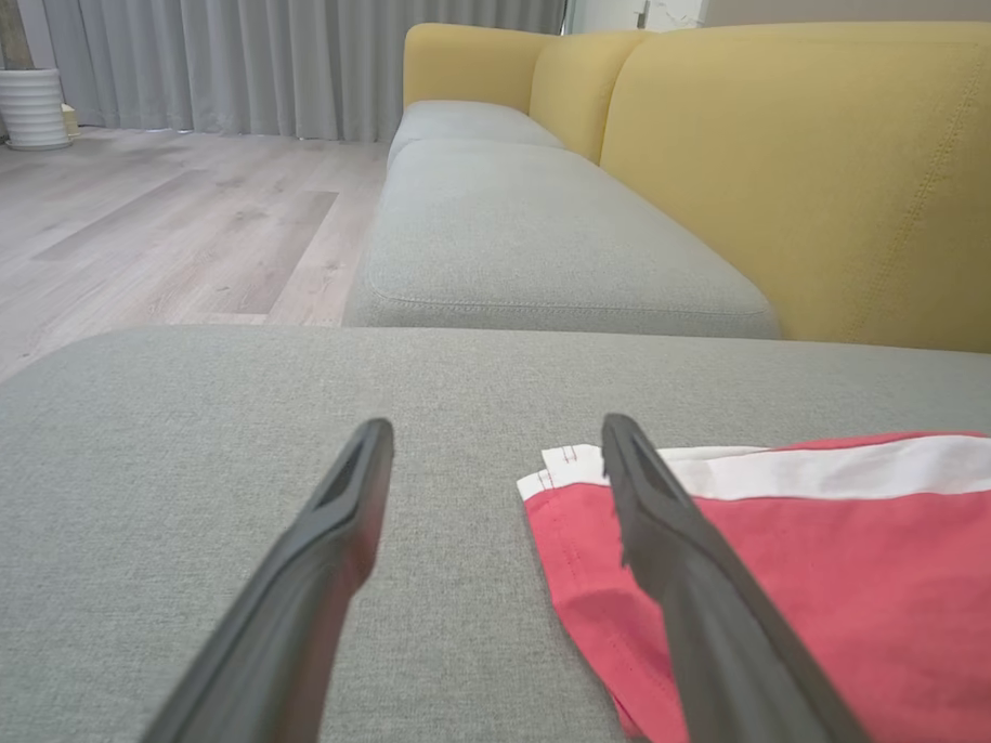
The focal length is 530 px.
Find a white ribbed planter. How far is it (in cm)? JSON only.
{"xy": [24, 89], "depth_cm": 244.9}
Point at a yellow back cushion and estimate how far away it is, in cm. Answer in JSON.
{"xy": [890, 159], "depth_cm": 57.9}
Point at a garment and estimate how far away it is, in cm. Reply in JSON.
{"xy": [987, 616], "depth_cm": 19.5}
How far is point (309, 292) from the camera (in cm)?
139.0
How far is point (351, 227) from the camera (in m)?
1.879
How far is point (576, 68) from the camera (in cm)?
175.8
